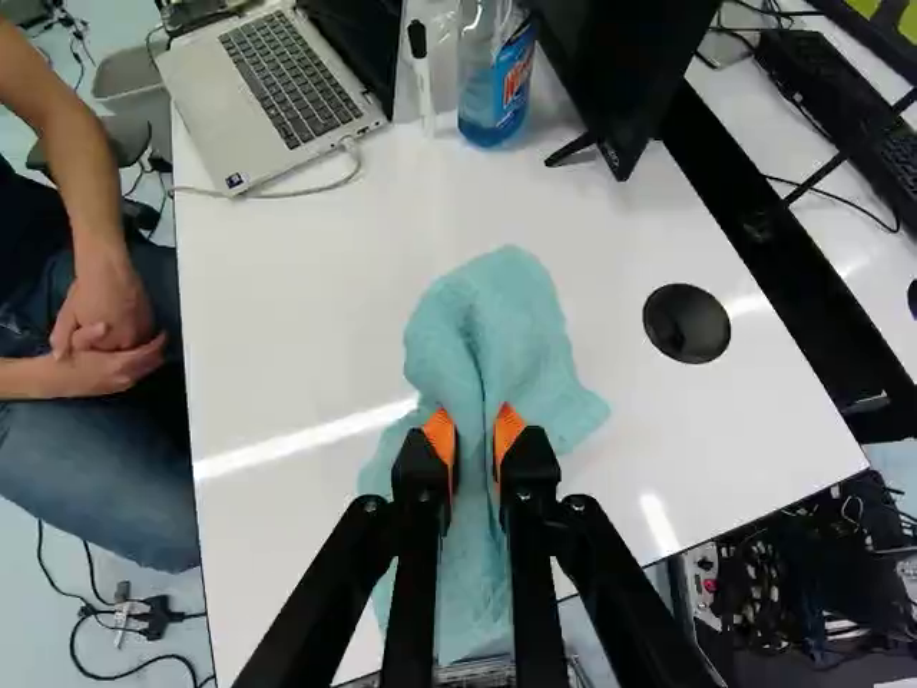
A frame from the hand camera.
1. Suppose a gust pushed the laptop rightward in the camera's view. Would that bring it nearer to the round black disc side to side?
yes
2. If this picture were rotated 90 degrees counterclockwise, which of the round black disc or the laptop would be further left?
the laptop
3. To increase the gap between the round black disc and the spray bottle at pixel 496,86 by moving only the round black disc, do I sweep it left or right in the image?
right
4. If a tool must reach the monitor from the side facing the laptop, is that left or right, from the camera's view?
left
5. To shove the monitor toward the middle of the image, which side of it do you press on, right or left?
right
